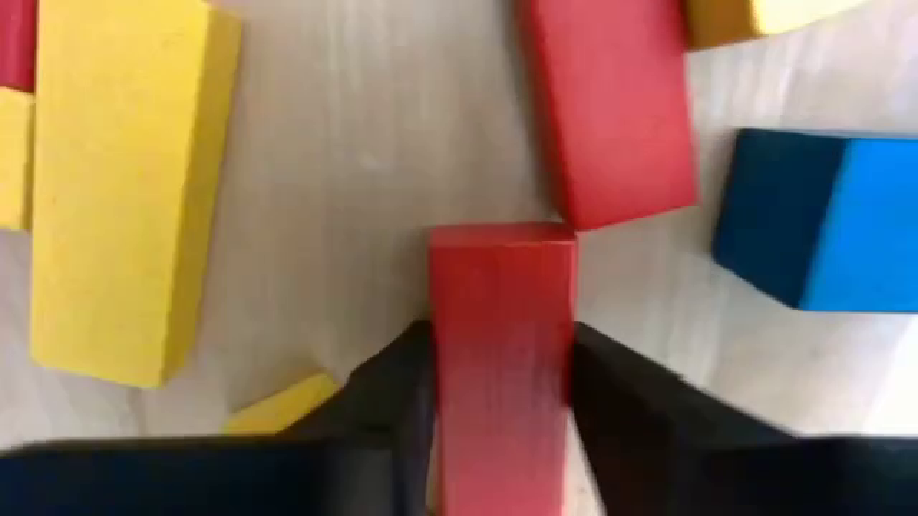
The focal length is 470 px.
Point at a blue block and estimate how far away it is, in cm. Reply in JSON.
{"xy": [831, 215], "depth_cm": 6.8}
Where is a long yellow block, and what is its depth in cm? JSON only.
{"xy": [124, 187], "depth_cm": 7.5}
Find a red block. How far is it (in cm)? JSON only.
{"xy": [501, 344], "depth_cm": 8.9}
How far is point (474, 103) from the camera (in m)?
0.09
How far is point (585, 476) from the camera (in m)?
0.12
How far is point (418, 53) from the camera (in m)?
0.08
